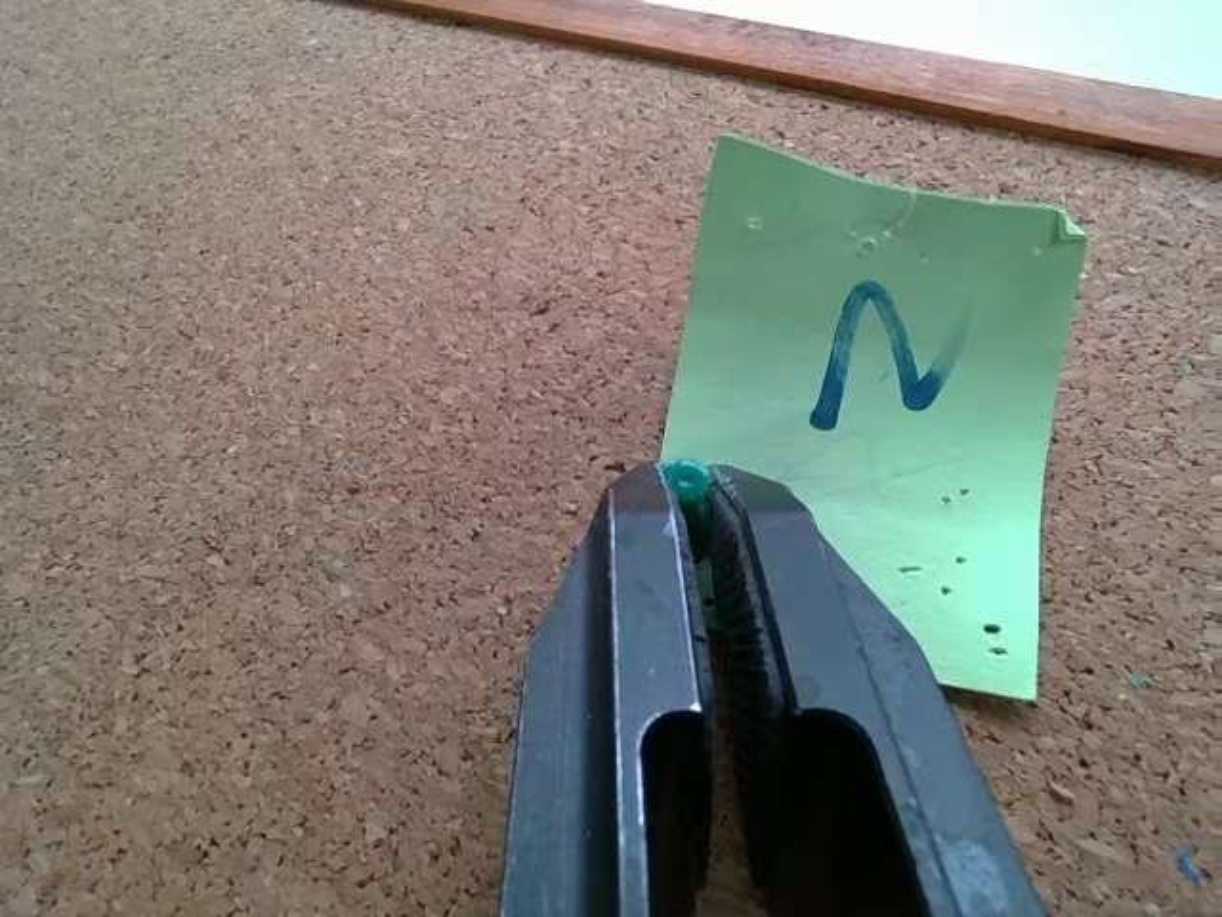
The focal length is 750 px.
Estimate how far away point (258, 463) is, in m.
0.117
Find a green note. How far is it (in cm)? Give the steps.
Location: (875, 333)
Edges: (675, 384), (1046, 446)
Size in the image = sqrt((1046 - 675)**2 + (446 - 384)**2) = 376 px
True size ~ 5.3 cm
Depth = focal length * true size / size in the image = 750 * 5.3 / 376 = 10.6 cm
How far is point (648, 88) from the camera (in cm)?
16.0
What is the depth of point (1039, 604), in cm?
9.4
